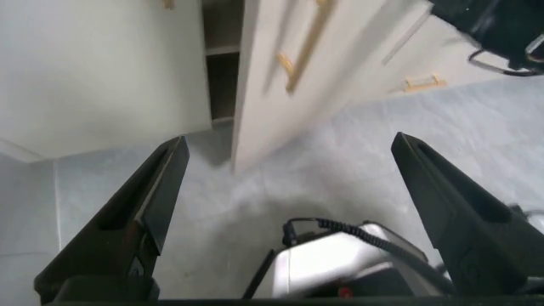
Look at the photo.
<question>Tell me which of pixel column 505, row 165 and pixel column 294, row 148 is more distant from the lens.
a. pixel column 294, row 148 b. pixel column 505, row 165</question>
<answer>b.</answer>
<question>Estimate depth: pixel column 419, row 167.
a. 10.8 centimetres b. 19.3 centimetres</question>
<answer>a.</answer>
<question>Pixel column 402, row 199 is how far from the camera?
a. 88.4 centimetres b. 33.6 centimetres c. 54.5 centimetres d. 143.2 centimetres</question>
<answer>a.</answer>
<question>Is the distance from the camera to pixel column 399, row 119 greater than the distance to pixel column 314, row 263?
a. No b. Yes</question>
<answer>b.</answer>
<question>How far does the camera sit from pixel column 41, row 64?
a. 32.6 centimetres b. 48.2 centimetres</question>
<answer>a.</answer>
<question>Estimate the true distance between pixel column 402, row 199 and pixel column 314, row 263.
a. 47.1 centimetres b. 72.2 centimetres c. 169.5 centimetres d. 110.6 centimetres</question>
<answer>a.</answer>
